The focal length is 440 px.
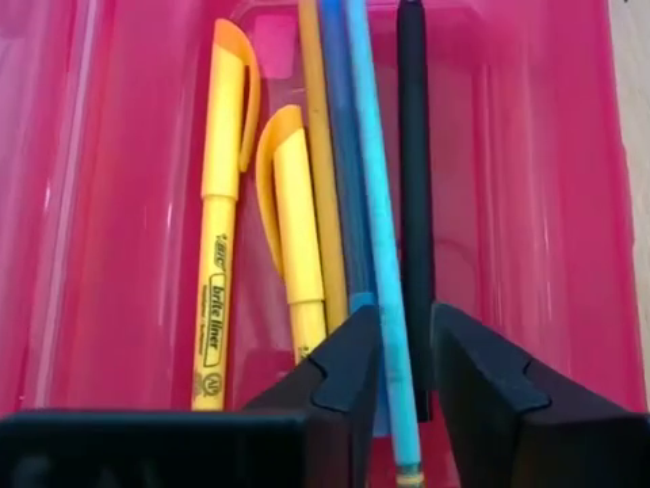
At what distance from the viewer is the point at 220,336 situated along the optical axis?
0.126 meters

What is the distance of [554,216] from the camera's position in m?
0.131

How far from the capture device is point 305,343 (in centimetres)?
11.6

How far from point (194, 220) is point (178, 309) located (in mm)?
28

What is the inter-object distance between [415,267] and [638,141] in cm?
9.7

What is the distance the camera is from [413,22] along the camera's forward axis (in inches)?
5.06

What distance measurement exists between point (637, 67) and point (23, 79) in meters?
0.210

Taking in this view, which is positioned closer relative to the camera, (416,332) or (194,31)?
(416,332)

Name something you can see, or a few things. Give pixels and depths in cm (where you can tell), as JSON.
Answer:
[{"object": "black pen", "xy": [412, 161], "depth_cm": 12.0}, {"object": "blue pencil", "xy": [370, 204]}]

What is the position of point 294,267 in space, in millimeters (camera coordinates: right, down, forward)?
(-8, 6, 118)

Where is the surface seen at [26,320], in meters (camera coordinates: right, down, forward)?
(-0.090, 0.023, 0.140)

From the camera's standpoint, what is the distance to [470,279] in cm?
12.9

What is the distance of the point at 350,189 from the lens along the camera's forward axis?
117mm

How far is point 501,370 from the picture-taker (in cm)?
6.8

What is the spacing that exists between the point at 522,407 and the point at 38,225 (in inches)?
5.72

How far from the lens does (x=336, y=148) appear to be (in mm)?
122

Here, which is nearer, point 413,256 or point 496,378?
point 496,378
